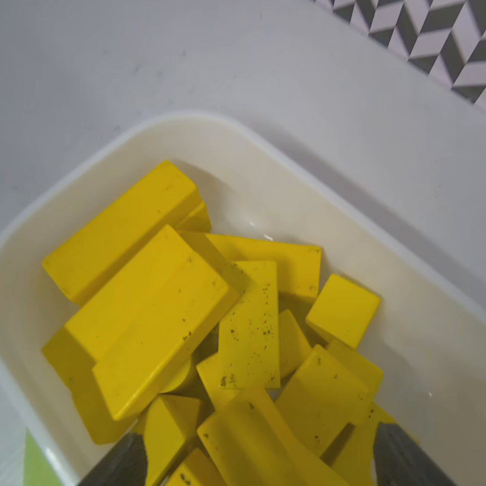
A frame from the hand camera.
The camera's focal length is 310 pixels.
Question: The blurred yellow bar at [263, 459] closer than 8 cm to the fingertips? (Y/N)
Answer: Y

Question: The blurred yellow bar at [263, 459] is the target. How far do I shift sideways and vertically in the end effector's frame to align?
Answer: 0.6 cm right; 3.5 cm down

